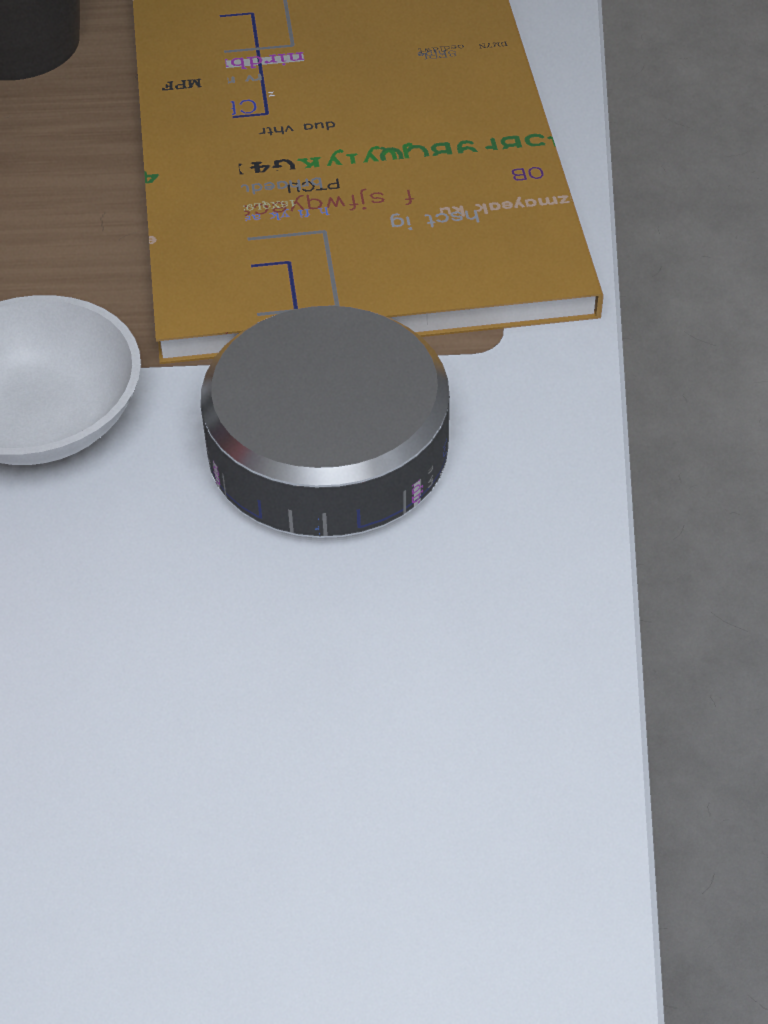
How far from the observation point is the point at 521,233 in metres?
0.66

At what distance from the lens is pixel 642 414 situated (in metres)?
1.52

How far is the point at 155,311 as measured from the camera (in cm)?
63.1

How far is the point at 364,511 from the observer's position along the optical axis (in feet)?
1.85

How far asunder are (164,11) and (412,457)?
30.6cm

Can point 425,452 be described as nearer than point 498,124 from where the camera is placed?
Yes

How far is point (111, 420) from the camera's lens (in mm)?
581

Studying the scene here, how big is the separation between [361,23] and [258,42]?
0.05m

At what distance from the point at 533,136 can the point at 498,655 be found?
0.25m

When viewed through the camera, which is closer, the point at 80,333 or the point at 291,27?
the point at 80,333

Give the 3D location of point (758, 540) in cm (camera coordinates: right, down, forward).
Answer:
(31.4, 2.4, 142.1)

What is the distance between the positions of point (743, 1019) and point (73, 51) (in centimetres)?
77.7

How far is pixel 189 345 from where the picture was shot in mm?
629

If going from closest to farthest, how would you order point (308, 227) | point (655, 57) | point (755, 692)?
point (308, 227), point (755, 692), point (655, 57)

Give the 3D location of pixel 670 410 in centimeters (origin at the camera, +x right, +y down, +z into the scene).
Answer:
(25.7, -9.1, 151.9)

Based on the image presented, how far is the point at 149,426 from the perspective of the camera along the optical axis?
2.006ft

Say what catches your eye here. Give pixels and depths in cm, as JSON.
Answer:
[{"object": "can", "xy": [326, 421], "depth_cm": 56.4}]

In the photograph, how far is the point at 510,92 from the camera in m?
0.71
